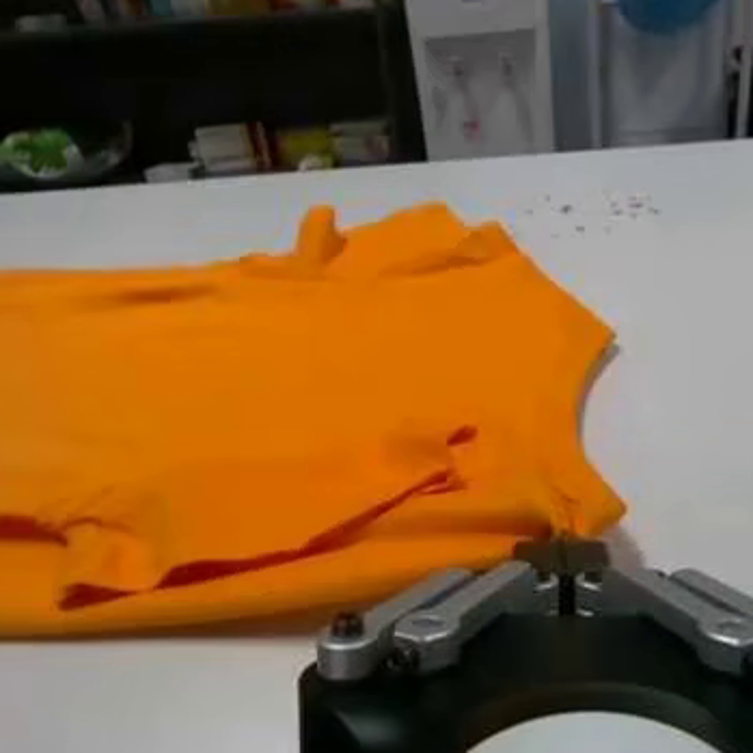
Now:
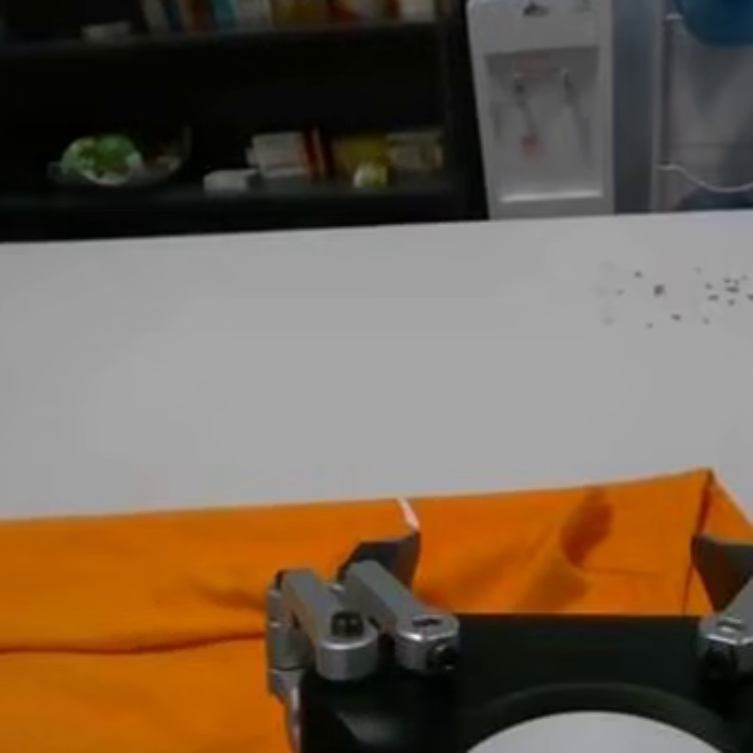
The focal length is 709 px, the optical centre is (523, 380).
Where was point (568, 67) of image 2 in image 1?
[506, 51]
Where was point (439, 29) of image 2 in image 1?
[377, 15]
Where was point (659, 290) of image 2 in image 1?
[566, 209]
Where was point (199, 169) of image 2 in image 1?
[140, 164]
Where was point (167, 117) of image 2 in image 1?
[106, 112]
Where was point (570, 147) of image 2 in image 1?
[512, 132]
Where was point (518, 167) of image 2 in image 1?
[461, 151]
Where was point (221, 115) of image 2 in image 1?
[162, 109]
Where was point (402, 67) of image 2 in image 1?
[345, 58]
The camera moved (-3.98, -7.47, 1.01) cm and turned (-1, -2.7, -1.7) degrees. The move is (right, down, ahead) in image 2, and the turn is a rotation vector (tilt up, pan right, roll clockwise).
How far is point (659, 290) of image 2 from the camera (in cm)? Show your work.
In image 1: (566, 209)
Lens distortion: small
Corrected for the turn = (566, 209) rotated by (1, 2.7, 1.7) degrees = (605, 197)
Shift in y = 197 - 290 = -93 px
Pixels from centre = 197 - 380 = -183 px
Depth = (focal length * move down - pixels from centre * move ahead) / shift = (709 * (-7.47) - (-183) * 1.01) / (-93) = (-5296.23 - (-184.83)) / (-93) = -5111.4 / (-93) = 55.0 cm
